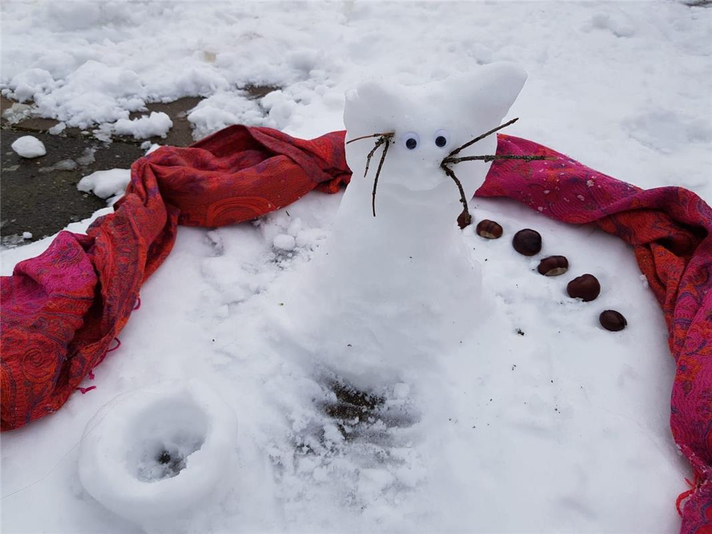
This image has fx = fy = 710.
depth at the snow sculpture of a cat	0.726 metres.
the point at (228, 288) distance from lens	0.904 metres.
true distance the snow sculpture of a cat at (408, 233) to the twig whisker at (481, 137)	0.130 metres.
